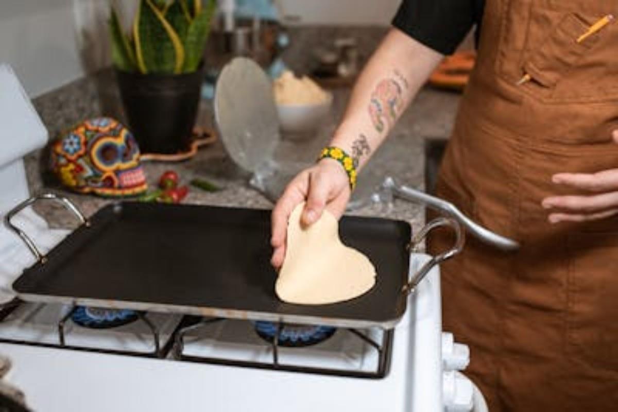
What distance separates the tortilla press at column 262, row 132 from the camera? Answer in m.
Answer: 1.76
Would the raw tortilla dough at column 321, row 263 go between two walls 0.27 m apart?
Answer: yes
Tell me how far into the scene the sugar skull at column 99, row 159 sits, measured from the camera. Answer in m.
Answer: 1.60
